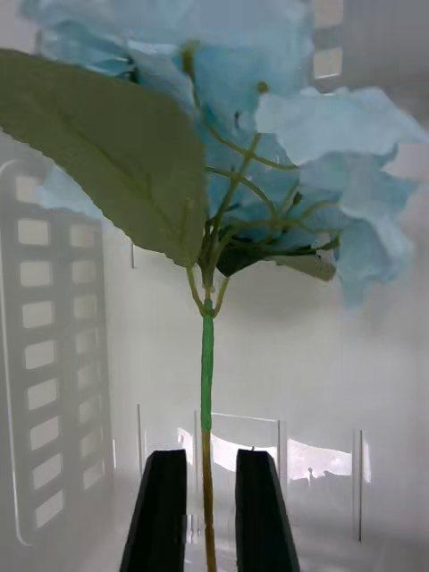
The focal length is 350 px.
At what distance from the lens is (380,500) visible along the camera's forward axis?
213 millimetres

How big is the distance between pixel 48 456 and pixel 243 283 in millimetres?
166

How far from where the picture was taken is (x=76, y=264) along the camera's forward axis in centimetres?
24.2

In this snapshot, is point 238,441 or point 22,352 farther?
point 238,441

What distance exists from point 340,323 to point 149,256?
137mm

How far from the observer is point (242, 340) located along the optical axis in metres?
0.237

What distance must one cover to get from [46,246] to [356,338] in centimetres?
20.0

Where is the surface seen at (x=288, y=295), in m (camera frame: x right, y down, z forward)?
(0.049, 0.006, 0.225)

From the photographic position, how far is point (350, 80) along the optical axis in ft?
0.623

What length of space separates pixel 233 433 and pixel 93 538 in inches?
5.31

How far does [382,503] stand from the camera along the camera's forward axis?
0.213 meters

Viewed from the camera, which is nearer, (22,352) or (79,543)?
(22,352)

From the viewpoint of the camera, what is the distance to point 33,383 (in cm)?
21.0

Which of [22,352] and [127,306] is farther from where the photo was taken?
[127,306]

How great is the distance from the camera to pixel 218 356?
24.2 cm

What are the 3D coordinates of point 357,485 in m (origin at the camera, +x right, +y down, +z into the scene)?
(0.091, 0.125, 0.217)

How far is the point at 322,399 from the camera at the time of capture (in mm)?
222

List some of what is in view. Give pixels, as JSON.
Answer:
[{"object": "blue flower", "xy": [296, 134]}]
